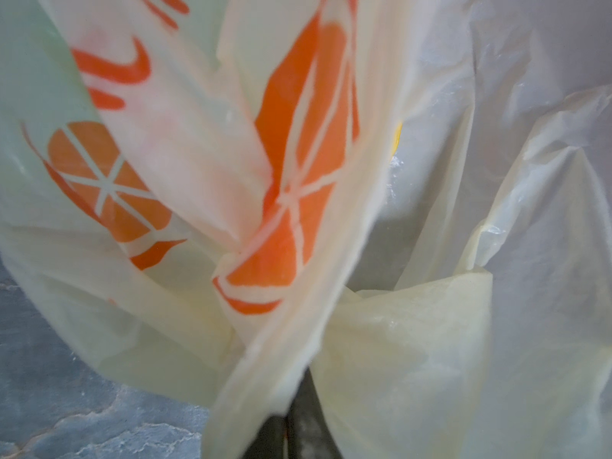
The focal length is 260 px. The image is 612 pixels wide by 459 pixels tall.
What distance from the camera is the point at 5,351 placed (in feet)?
0.328

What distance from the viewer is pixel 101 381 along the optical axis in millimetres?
113

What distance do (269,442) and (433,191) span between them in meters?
0.151

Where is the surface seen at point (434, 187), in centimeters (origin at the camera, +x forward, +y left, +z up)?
(16.4, -7.8, 2.4)

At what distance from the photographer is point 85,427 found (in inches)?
4.36

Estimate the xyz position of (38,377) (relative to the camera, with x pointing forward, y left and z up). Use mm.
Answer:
(104, 117, -60)

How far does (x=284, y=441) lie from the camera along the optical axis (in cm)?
6.0

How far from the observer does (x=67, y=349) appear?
108 mm

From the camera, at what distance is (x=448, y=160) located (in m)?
0.163

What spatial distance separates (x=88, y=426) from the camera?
0.111 m

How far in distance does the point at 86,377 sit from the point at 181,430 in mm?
50

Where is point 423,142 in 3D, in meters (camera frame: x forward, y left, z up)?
(0.156, -0.068, 0.048)

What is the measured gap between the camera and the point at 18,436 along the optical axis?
0.336ft

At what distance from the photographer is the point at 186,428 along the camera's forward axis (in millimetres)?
126

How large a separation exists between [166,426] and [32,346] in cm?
6.8

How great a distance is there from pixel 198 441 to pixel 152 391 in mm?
35
